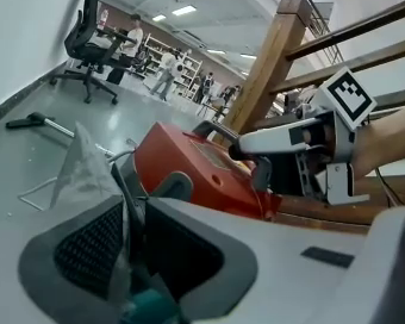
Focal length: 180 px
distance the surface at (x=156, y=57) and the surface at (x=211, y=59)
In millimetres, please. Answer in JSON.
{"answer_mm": 1625}
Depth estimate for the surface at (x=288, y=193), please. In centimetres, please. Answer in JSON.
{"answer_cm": 27.7}
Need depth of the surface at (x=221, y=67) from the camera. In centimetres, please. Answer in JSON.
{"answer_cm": 505.7}
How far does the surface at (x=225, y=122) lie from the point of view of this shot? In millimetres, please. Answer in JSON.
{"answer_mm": 1118}
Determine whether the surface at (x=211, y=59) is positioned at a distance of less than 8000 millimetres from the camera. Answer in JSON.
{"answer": true}
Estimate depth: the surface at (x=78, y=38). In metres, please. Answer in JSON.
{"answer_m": 0.869}
